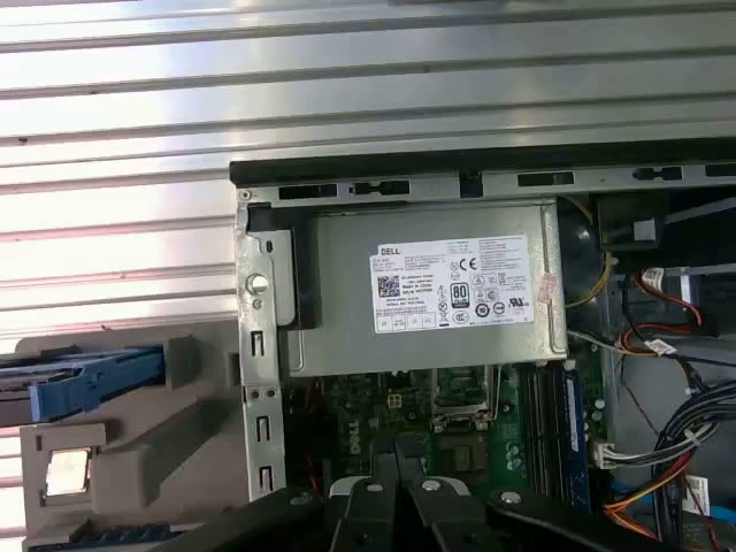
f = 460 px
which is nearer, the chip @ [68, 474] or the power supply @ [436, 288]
power supply

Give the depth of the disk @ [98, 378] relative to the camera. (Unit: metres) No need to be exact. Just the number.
0.25

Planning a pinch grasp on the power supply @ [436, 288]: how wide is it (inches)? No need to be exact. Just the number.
3

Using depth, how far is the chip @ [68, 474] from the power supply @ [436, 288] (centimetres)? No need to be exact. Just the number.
33

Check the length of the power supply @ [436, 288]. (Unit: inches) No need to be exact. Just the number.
5

